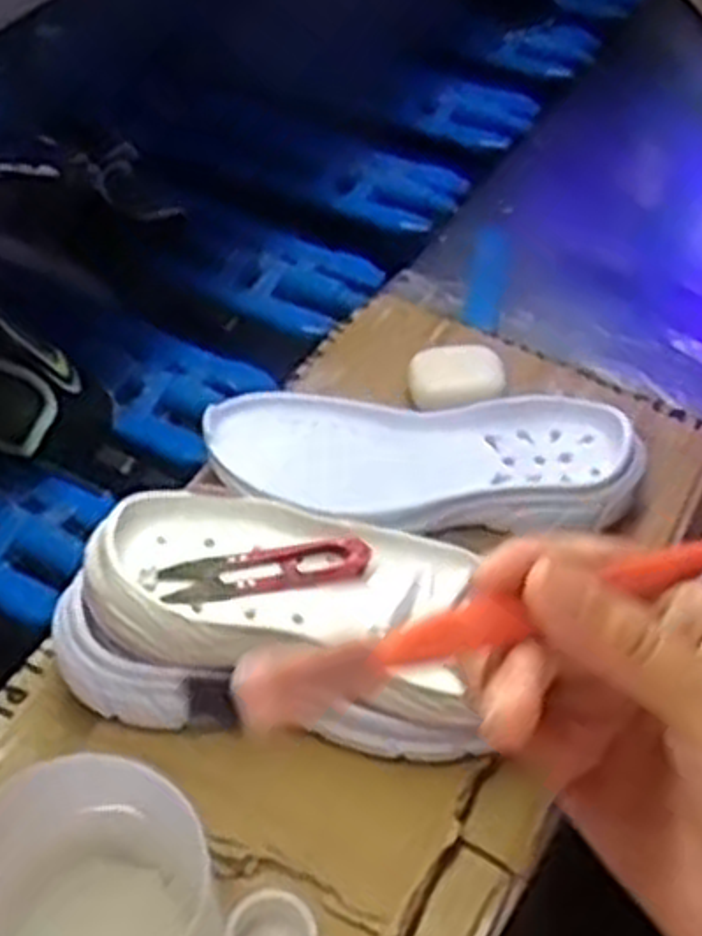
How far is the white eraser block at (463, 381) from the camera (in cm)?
74.5
